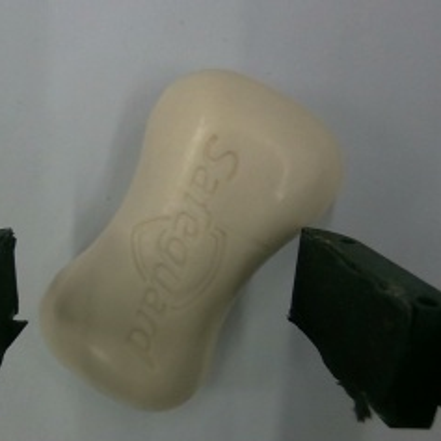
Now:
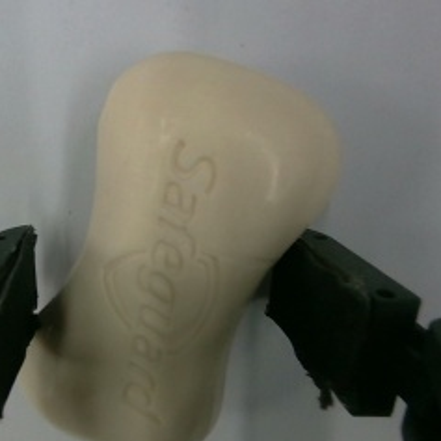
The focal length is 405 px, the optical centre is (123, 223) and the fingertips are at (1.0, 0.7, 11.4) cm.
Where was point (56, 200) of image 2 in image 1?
[97, 185]
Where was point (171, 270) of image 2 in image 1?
[187, 238]
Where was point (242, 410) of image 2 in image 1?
[232, 392]
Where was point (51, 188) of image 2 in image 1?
[93, 175]
